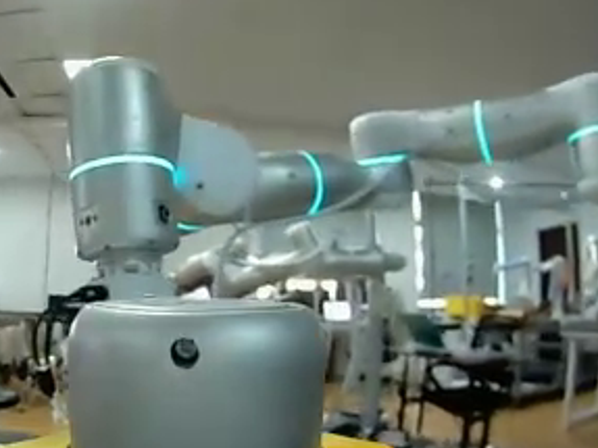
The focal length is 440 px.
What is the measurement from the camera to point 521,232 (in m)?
5.46

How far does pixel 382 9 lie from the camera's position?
8.033 ft

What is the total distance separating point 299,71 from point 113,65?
299.7cm

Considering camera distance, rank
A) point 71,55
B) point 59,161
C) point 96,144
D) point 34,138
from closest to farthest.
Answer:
1. point 96,144
2. point 71,55
3. point 34,138
4. point 59,161

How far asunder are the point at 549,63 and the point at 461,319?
114.34 inches

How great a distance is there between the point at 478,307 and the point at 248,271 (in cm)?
372.2

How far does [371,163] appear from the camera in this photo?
714 millimetres

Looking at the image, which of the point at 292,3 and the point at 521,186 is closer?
the point at 292,3

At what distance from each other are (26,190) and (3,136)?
1020mm

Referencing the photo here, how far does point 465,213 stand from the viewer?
5.18m

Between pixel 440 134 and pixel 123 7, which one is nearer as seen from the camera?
pixel 440 134

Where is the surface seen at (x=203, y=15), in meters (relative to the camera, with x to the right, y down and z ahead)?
(-0.526, -1.275, 2.428)

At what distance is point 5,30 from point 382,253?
2.59 meters

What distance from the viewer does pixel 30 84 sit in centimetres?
286.9

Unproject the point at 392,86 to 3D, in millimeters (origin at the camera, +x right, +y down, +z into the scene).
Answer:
(793, -1104, 3423)

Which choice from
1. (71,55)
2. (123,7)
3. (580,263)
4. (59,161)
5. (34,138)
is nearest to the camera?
(123,7)

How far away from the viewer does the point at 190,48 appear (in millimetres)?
2776

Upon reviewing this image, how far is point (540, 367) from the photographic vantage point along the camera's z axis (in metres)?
4.12

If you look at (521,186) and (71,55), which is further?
(521,186)

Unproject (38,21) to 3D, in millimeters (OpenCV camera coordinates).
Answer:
(-1525, -1295, 2168)

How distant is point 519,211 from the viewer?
5.51 m

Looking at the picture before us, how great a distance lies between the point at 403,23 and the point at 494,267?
362.3cm

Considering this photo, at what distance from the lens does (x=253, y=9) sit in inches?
95.35
